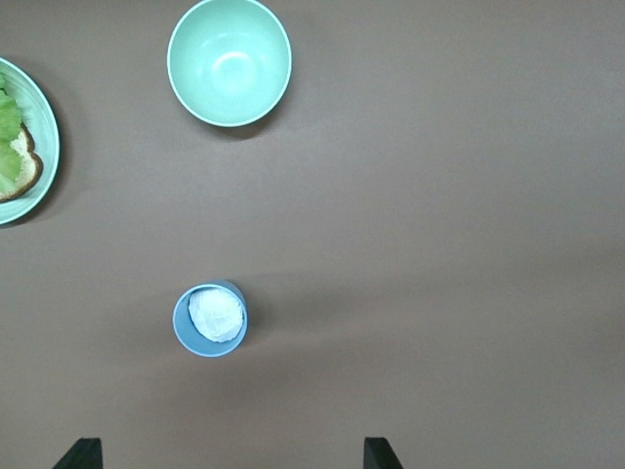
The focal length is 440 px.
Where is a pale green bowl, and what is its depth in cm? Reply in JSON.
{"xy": [230, 56], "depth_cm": 51.0}
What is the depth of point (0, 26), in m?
0.511
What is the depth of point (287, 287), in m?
0.563
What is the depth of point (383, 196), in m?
0.543
